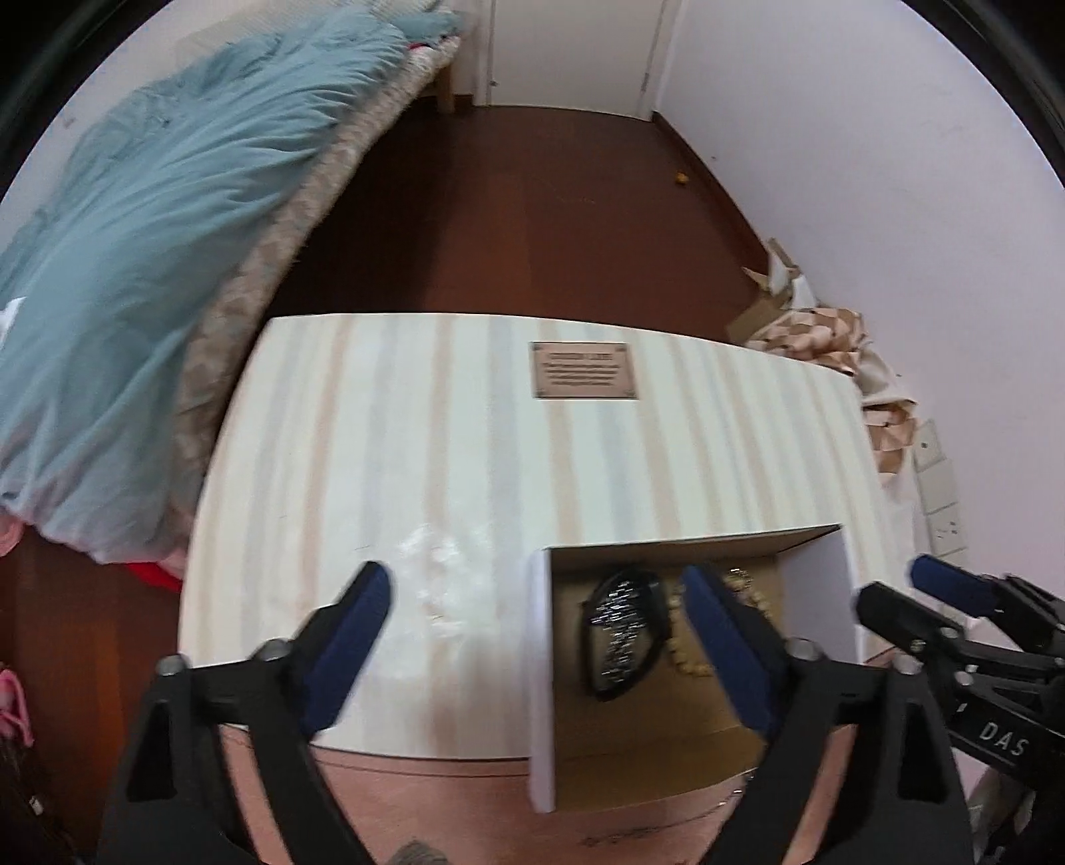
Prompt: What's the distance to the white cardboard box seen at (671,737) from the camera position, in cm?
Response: 19.0 cm

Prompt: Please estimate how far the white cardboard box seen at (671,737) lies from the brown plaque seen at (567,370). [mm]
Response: 255 mm

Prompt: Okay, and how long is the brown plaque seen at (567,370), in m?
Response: 0.074 m

